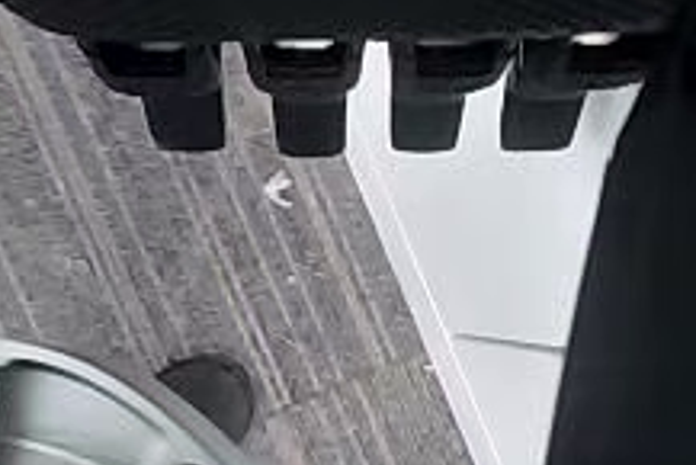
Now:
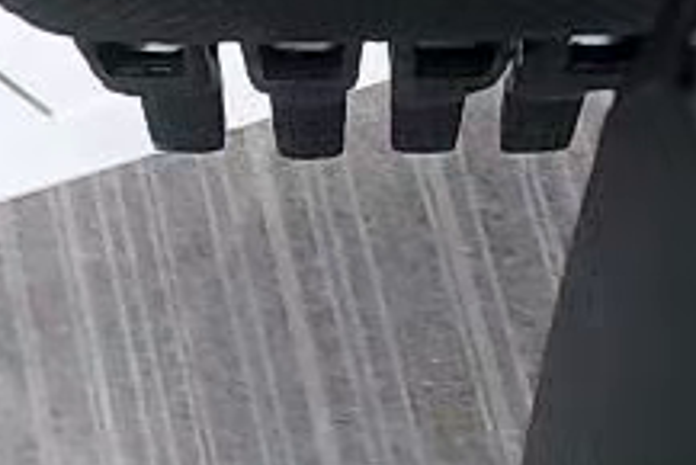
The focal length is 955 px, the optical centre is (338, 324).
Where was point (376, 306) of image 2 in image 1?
out of view
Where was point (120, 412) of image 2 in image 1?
out of view
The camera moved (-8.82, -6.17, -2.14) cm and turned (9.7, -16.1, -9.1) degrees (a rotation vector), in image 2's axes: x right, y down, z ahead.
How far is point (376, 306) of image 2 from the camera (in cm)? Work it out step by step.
Same point in image 1: out of view, so can't triangulate
Estimated depth ≈ 62.2 cm
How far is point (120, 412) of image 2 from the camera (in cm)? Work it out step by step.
Same point in image 1: out of view, so can't triangulate
Estimated depth ≈ 64.6 cm
